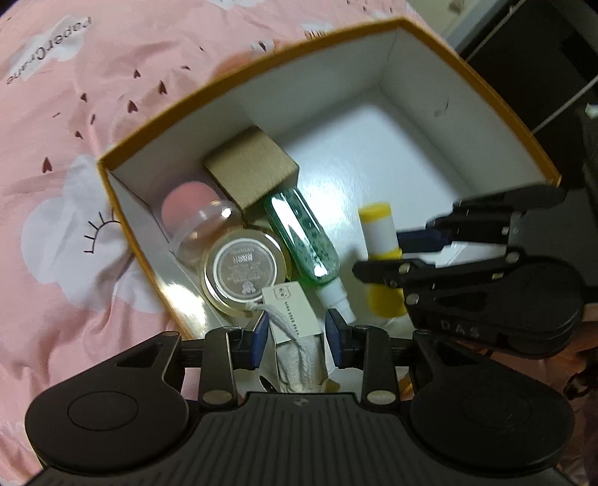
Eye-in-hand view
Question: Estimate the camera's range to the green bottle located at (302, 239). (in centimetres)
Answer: 21.2 centimeters, roughly.

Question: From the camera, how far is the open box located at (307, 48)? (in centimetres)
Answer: Somewhere near 17.8 centimeters.

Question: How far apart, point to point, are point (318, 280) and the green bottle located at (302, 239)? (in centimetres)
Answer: They're about 3.3 centimeters apart.

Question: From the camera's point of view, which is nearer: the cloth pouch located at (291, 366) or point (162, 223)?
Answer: The cloth pouch located at (291, 366) sits closer.

